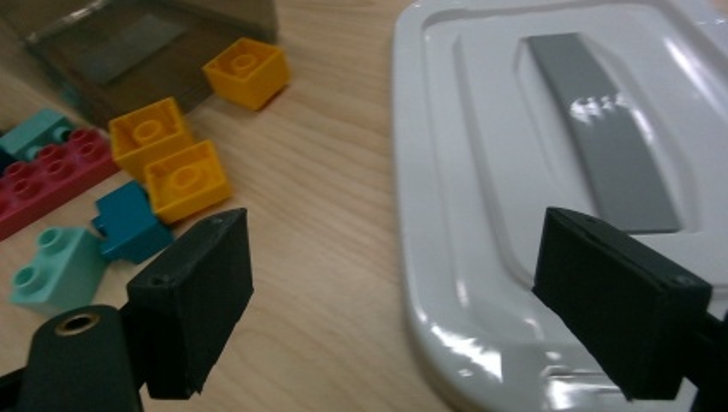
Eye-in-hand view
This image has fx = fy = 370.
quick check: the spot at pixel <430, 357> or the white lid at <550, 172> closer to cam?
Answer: the spot at pixel <430, 357>
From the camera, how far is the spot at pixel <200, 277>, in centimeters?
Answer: 6.9 cm
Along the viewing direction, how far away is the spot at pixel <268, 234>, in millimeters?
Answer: 159 mm
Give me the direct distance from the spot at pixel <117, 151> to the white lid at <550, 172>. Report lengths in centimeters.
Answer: 18.8 cm
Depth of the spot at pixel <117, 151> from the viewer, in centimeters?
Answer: 16.8 cm
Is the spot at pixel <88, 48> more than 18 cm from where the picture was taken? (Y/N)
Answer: Y
